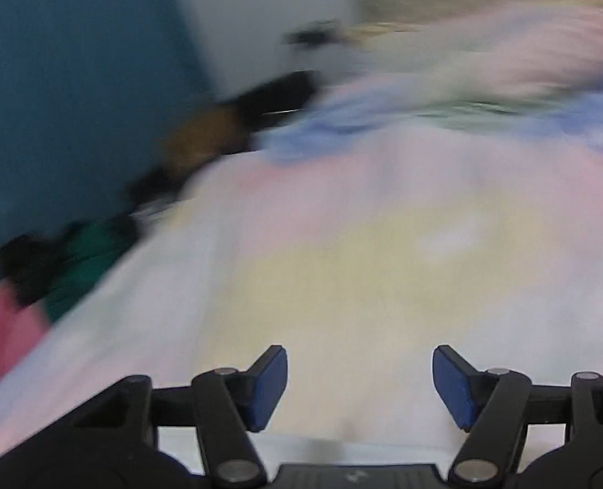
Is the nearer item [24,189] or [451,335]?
[451,335]

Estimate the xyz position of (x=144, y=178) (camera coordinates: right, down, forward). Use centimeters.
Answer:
(-69.4, -28.8, 167.0)

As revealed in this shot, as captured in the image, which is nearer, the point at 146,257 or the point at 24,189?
the point at 146,257

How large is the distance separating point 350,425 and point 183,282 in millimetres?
261

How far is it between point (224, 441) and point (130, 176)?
6.168 feet

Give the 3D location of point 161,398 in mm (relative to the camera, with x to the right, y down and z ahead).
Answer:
(-33, 34, 84)

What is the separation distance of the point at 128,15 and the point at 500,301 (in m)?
2.104

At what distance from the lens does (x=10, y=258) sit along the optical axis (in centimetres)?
123.9

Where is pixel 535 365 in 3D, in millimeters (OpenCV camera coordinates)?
(121, 63, 179)

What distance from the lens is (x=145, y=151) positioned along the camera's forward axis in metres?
1.787

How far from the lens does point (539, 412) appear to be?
0.238 feet

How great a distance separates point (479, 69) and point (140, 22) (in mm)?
1825

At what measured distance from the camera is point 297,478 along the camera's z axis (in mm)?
55

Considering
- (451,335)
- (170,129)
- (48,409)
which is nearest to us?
(451,335)

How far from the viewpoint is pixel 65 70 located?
1.496 metres

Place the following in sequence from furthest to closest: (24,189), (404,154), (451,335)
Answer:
(24,189), (404,154), (451,335)

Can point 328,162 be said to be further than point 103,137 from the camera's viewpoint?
No

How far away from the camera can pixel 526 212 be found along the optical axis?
27.4 centimetres

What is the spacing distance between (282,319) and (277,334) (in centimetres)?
1.5

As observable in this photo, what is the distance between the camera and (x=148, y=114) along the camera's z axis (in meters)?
1.783

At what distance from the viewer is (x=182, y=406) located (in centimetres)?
8.4

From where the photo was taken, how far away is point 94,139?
5.325ft

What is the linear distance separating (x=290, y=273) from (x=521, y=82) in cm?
39.8
